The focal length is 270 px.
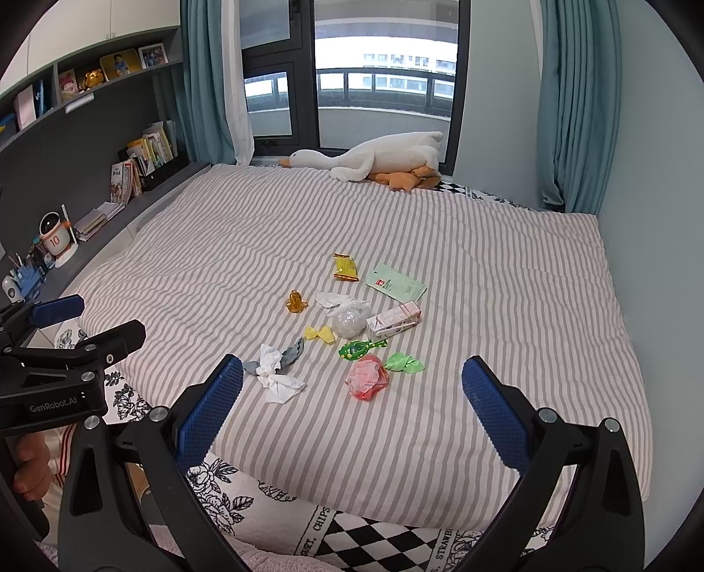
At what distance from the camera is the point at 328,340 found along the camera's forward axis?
578 millimetres

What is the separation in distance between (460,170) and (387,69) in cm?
63.5

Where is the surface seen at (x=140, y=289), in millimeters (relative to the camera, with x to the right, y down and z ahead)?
(-645, 18, 645)

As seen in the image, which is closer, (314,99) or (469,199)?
(469,199)

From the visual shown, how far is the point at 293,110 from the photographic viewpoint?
122.6cm

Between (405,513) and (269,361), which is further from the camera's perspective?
(269,361)

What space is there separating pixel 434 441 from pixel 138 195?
165.2cm

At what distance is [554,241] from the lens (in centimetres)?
72.4

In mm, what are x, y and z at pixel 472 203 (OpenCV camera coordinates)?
(458, -302, 919)

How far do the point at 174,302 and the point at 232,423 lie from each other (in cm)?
41.6

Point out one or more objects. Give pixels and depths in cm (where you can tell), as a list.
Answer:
- pale green sachet [397, 283]: 68.7 cm
- light green wrapper [405, 363]: 52.3 cm
- clear plastic ball [349, 324]
- amber wrapper [296, 302]: 63.0 cm
- small carton [394, 320]: 56.4 cm
- yellow candy wrapper [320, 333]: 59.0 cm

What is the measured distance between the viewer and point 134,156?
3.161ft

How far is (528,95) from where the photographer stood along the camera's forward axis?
2.468 feet

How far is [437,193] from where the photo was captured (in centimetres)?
97.8

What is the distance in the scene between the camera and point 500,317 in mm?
604

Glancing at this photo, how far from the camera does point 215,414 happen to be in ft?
0.278

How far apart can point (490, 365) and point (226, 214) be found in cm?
100.7

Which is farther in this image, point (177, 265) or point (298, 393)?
point (177, 265)
